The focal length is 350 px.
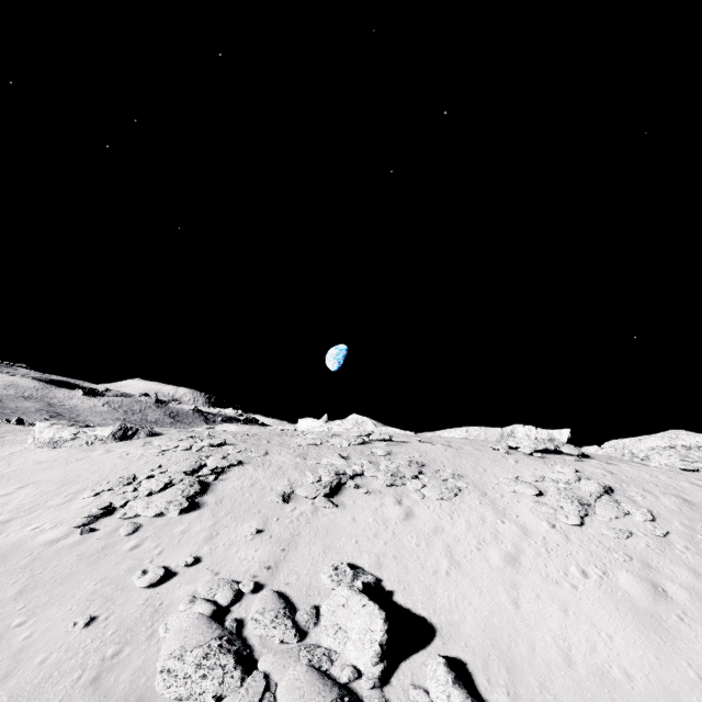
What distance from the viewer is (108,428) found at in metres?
34.8

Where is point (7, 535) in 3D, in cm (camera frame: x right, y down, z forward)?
(-1506, 810, 1538)

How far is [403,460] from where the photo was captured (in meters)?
21.6

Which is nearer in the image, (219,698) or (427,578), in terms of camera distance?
(219,698)

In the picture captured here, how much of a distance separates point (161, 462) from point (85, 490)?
4.80 m

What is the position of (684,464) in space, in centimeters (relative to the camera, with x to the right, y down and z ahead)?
(2229, 758, 2342)

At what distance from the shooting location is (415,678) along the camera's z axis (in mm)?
9156

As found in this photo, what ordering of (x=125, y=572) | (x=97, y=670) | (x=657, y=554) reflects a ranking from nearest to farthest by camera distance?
1. (x=97, y=670)
2. (x=125, y=572)
3. (x=657, y=554)

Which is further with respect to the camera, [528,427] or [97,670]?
[528,427]

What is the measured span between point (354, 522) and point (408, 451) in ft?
30.9

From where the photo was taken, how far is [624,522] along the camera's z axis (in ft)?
52.2

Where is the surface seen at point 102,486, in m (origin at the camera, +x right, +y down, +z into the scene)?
(-13.80, 7.53, 19.50)

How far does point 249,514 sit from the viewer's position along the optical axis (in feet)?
52.6

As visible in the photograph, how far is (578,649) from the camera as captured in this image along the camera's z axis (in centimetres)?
1009

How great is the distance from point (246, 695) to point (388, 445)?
18837mm

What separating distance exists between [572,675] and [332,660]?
642cm

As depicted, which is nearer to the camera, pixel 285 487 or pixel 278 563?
pixel 278 563

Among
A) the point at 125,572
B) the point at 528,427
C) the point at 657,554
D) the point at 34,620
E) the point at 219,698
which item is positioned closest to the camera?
the point at 219,698

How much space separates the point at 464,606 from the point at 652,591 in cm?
671

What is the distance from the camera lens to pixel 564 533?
1520 centimetres

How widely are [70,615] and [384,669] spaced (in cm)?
953

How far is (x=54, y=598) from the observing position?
11359 millimetres

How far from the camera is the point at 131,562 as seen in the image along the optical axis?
13.1 m
